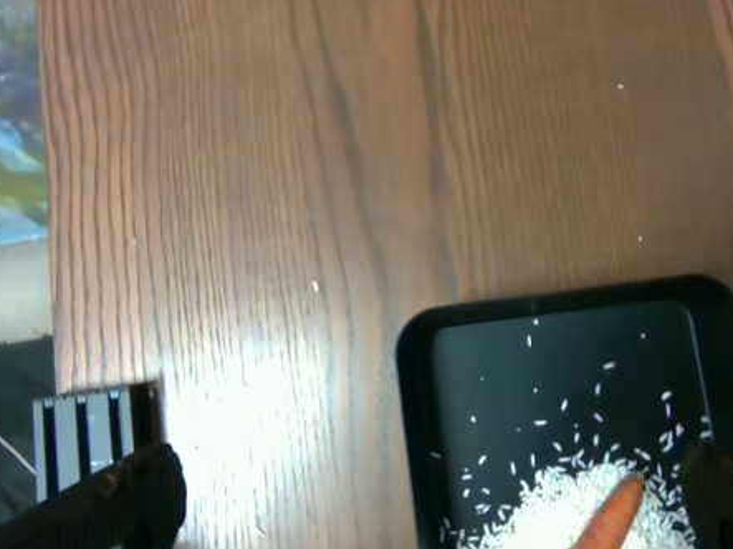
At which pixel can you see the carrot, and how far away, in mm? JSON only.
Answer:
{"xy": [609, 521], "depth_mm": 278}

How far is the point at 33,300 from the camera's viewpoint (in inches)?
52.88

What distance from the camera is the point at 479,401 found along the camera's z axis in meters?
0.314

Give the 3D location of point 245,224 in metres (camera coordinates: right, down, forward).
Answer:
(-0.075, -0.032, 0.353)

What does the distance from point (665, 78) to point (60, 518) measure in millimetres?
374

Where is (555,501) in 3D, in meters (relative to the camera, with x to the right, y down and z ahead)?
(0.110, 0.133, 0.299)

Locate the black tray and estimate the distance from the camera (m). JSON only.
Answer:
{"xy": [442, 396], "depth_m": 0.318}

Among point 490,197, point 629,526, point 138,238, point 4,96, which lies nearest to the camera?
point 629,526

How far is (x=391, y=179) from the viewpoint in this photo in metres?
0.342

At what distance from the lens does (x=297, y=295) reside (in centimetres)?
34.3

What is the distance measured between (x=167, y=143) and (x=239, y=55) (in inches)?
2.93

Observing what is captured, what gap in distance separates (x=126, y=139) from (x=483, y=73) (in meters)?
0.238

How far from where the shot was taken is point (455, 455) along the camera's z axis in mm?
313

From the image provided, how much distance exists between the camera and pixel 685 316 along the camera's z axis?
0.985 ft

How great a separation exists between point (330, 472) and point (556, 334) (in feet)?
0.523

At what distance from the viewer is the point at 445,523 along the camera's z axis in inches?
12.14

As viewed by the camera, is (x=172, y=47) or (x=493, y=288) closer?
(x=493, y=288)

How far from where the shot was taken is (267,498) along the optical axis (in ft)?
1.082

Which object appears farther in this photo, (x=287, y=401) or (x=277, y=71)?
(x=277, y=71)
